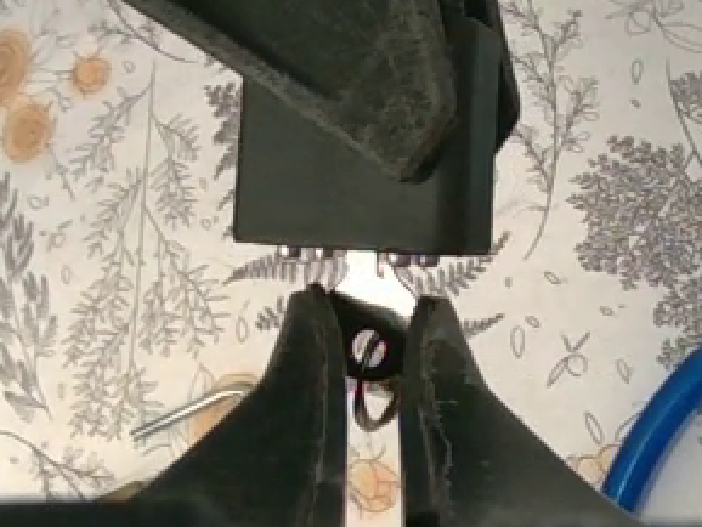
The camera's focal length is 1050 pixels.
Along the camera's viewing axis, the point at [516, 431] is 95 millimeters out.
Measured from the camera, the point at [470, 285] is 357 millimeters away.
The estimated depth of the point at [569, 154] from the camera is 351 millimeters.
The estimated depth of the point at [581, 171] from the camera is 348 millimeters.
The image puts the point at [117, 134] at a depth of 441 millimeters.
